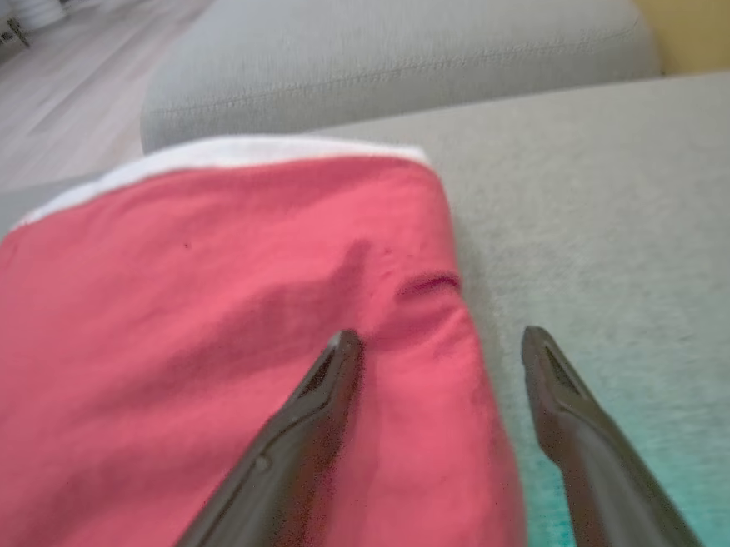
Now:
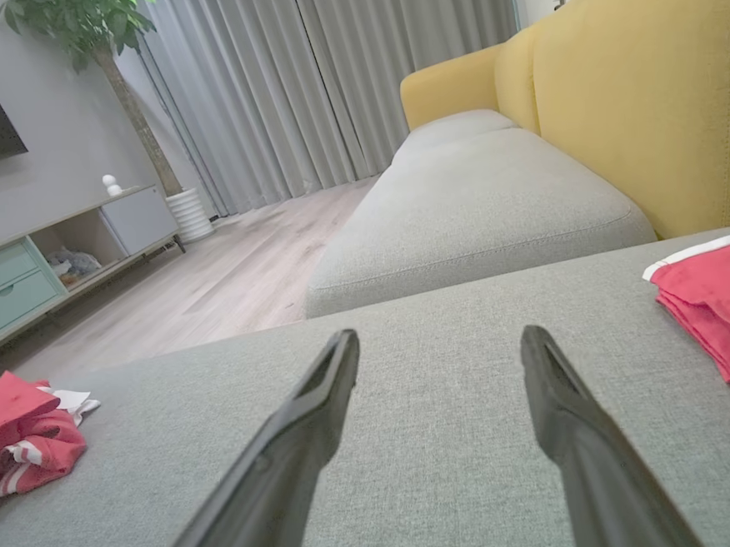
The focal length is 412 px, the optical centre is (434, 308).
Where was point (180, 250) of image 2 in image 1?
[22, 43]
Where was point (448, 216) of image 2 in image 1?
[365, 0]
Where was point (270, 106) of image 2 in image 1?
out of view
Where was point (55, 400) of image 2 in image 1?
out of view
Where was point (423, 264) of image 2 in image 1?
[321, 79]
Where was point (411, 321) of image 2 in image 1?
hidden
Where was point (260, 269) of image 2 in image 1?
[127, 74]
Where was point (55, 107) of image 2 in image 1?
out of view
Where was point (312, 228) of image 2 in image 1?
[197, 19]
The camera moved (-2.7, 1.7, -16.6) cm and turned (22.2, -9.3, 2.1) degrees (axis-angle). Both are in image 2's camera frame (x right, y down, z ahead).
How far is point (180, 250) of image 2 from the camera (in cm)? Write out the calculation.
In image 1: (22, 43)
Lens distortion: too large to triangulate
Depth by eye ≈ 295.7 cm
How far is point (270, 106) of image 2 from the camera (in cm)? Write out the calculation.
In image 1: out of view, so can't triangulate
Depth by eye ≈ 335.8 cm
